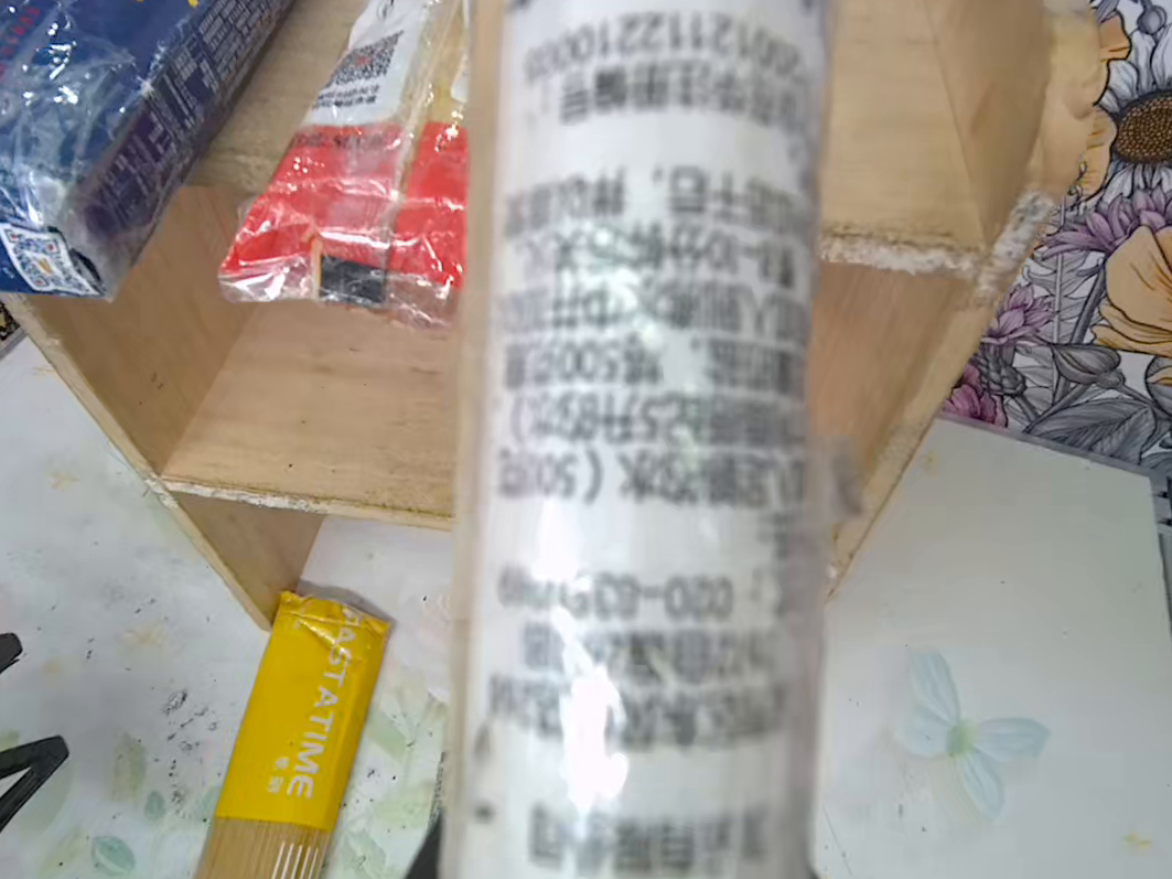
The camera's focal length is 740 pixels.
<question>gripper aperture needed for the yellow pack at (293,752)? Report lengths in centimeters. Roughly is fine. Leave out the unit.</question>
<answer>8</answer>
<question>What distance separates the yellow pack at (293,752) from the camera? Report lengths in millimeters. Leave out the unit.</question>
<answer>508</answer>
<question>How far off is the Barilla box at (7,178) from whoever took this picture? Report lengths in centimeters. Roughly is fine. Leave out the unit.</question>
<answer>18</answer>
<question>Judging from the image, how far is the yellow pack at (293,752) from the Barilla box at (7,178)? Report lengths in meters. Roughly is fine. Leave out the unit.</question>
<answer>0.44</answer>
